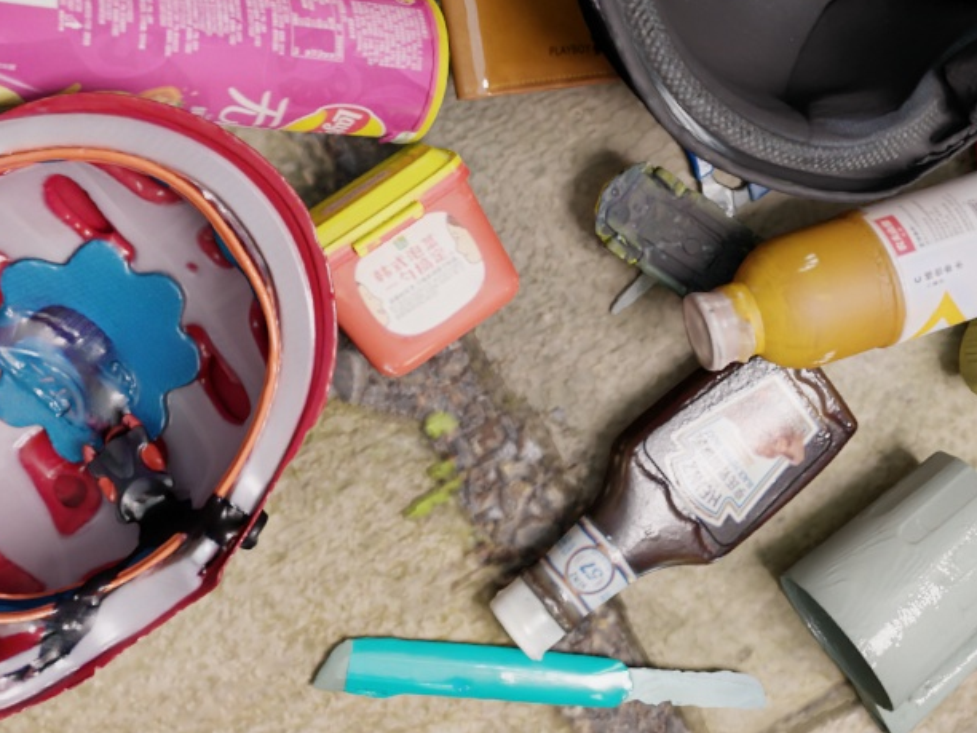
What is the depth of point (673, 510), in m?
0.691
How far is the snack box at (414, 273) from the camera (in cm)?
66.8
